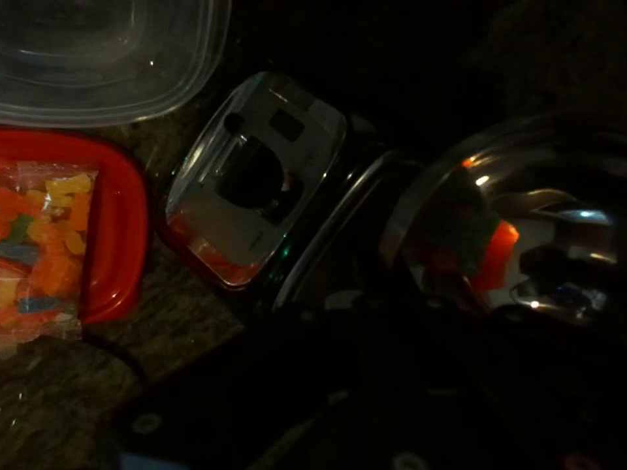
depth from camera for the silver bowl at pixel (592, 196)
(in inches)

Estimated at 7.1 inches.

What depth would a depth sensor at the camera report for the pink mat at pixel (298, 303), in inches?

I can't answer that: there isn't a pink mat in the photo.

